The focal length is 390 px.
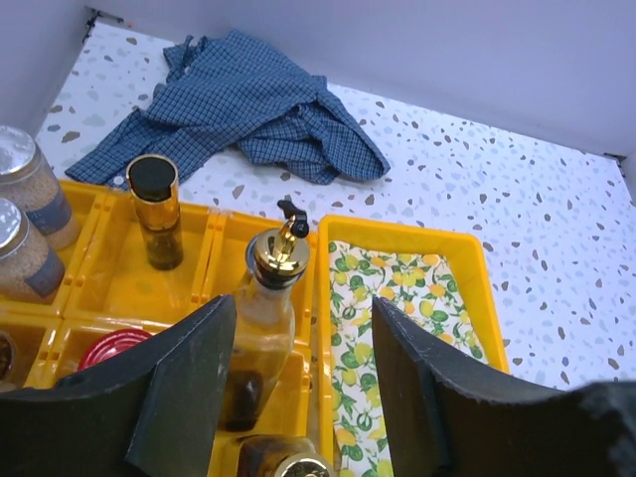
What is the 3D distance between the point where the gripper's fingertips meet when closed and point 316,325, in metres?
0.310

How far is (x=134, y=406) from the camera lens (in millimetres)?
67

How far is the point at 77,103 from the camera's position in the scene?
562 millimetres

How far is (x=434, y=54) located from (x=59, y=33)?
62.5 centimetres

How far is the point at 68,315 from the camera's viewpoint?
1.187 feet

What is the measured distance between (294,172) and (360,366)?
1.001ft

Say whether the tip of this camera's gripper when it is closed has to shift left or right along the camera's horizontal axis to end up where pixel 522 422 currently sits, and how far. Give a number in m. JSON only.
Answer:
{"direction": "right", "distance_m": 0.031}

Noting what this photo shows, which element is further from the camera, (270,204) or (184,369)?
(270,204)

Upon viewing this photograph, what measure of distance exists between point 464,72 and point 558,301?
45.6cm

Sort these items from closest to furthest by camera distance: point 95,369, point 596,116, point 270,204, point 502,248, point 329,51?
1. point 95,369
2. point 270,204
3. point 502,248
4. point 329,51
5. point 596,116

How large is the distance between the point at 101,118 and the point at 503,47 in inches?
27.02

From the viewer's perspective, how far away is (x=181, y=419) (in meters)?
0.089

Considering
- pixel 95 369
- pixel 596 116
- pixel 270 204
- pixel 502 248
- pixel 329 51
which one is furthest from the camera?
pixel 596 116

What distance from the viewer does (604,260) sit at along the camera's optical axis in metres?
0.722

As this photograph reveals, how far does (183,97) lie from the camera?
550mm

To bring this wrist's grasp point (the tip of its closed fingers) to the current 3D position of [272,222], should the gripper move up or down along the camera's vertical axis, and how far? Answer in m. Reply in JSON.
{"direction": "up", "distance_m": 0.050}

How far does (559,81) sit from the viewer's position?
75.5 centimetres

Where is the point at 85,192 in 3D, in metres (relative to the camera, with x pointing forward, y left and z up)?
(0.458, 0.284, 0.059)

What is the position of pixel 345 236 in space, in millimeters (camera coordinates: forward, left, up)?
(546, -29, 8)

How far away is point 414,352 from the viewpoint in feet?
0.297

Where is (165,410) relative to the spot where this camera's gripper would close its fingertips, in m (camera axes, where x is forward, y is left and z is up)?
(-0.068, 0.025, -0.011)

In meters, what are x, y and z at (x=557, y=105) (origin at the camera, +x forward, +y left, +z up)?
(0.803, -0.490, 0.285)

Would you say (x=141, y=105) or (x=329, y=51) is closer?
(x=141, y=105)

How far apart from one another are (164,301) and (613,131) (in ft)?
3.234

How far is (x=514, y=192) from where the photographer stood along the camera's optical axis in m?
0.738

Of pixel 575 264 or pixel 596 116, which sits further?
pixel 596 116

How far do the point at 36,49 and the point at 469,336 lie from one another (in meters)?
0.717
